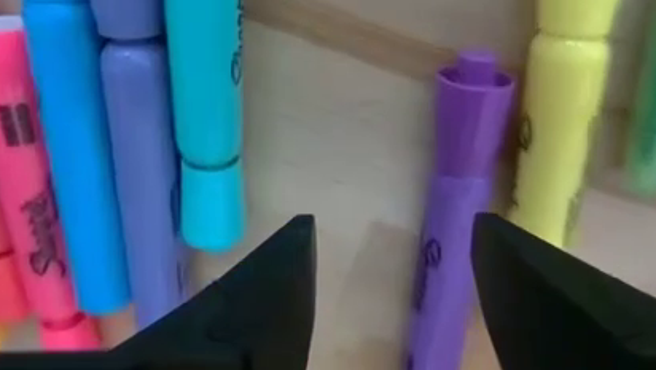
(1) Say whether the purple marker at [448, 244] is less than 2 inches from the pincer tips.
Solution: Yep
